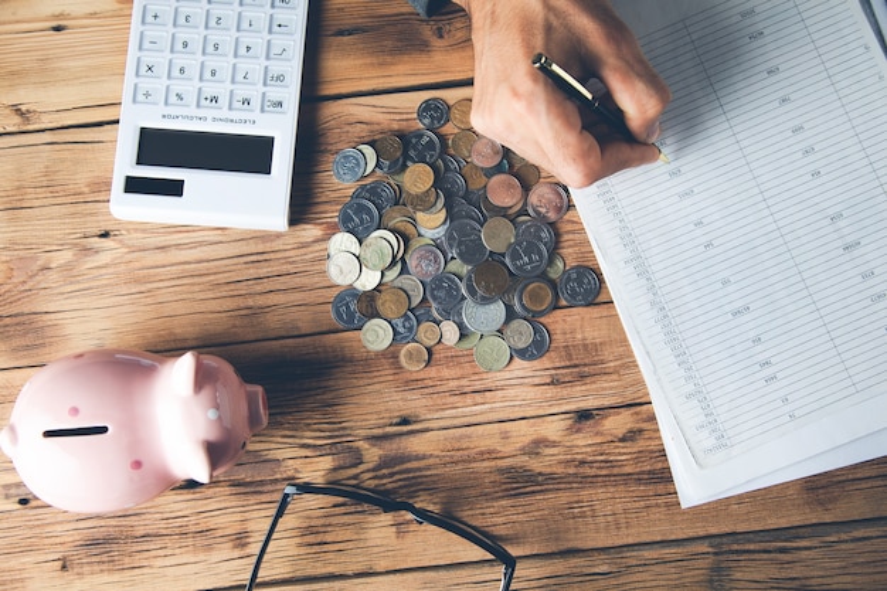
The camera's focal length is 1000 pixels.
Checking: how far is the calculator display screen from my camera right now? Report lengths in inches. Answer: 24.6 inches
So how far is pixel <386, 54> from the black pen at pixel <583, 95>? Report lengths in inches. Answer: 6.6 inches
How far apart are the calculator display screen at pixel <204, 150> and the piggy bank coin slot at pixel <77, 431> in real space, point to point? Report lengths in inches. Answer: 7.5 inches
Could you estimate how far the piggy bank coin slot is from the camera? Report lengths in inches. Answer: 21.4 inches
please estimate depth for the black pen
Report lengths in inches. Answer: 20.9 inches
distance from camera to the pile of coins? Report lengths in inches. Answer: 24.9 inches
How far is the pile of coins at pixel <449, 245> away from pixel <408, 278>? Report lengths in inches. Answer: 1.3 inches
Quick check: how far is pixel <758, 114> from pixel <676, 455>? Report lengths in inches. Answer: 8.5 inches
